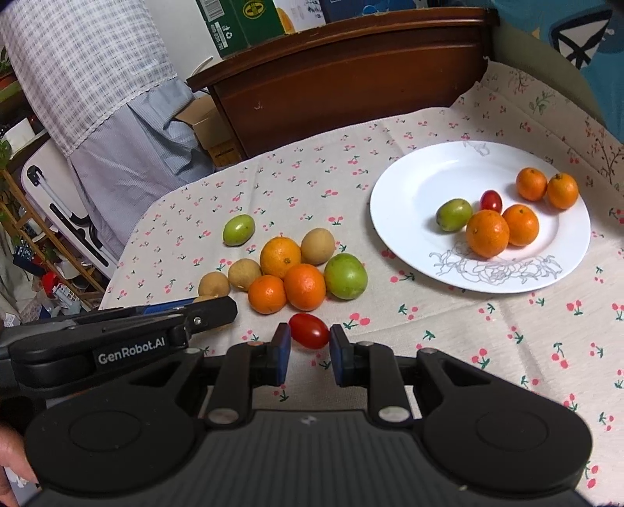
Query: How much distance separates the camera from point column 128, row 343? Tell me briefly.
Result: The depth is 3.9 inches.
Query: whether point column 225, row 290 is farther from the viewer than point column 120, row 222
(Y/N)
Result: N.
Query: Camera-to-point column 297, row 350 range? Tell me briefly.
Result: Around 7.5 inches.
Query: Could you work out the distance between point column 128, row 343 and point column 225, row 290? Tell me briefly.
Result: approx 5.5 inches
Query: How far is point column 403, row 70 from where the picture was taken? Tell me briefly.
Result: It's about 13.5 inches away.
